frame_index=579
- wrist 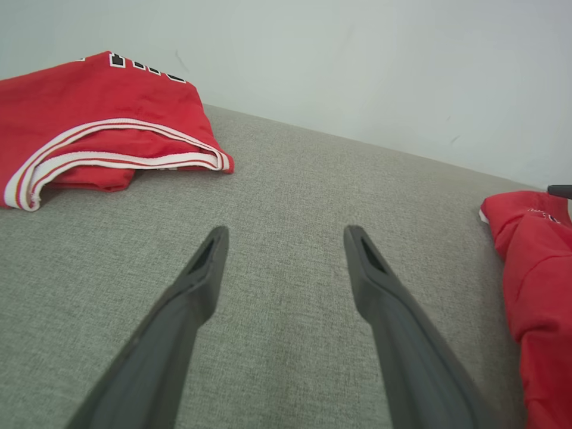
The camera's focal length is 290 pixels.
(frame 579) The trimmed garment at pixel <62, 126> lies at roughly 22.7 cm from the camera.
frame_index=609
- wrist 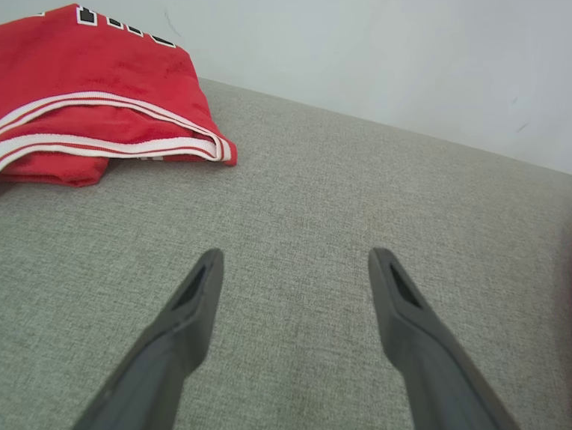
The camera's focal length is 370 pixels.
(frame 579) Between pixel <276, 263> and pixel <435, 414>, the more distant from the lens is pixel <276, 263>.
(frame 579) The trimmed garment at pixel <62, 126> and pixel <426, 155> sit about 59.2 cm from each other.
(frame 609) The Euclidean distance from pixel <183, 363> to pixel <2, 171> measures 19.2 cm.
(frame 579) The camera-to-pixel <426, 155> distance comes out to 59.2 cm.
